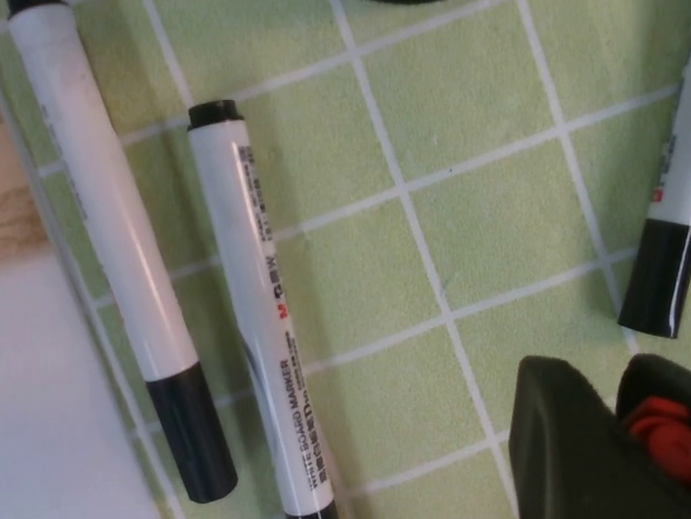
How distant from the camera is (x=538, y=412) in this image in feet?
0.320

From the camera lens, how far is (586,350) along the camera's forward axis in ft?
0.634

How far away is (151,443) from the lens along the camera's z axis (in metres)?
0.194

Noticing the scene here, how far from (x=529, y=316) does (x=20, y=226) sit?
144mm

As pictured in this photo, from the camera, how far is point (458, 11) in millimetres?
184

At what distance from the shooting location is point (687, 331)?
0.193 metres

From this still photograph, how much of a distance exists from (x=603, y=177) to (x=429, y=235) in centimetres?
5.0

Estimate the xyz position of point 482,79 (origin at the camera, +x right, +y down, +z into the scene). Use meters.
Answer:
(0.037, -0.049, 0.186)

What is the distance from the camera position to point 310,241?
189 mm

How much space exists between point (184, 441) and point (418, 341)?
70mm

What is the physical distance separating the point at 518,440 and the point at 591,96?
0.110 meters

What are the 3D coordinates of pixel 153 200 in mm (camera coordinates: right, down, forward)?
(-53, -16, 187)

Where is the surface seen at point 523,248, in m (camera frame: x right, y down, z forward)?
(0.050, -0.003, 0.190)

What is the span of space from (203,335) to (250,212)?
0.133 feet

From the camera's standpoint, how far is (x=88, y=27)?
0.183 meters

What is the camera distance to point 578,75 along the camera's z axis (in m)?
0.186

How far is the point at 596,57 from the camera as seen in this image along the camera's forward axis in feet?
0.609

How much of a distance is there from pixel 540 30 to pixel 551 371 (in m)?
0.113
